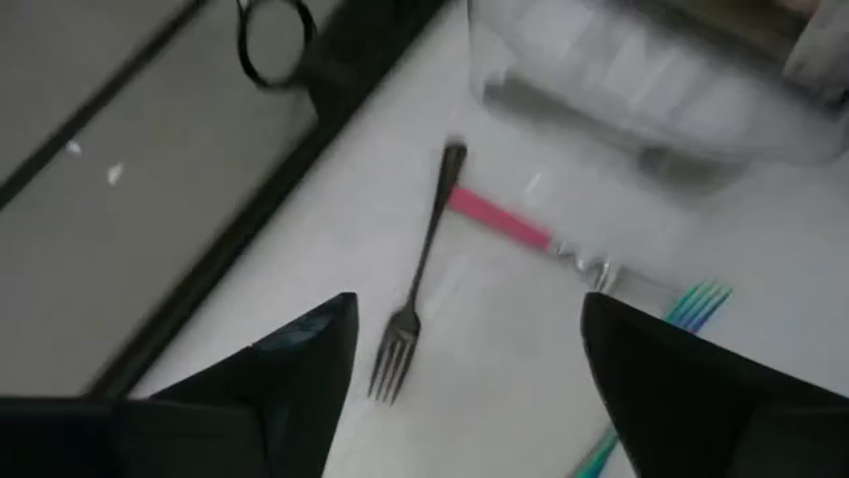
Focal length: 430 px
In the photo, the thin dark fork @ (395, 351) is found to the left of the gripper.
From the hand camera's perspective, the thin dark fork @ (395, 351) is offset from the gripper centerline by thirteen centimetres down.
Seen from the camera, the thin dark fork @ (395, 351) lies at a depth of thirty-two centimetres.
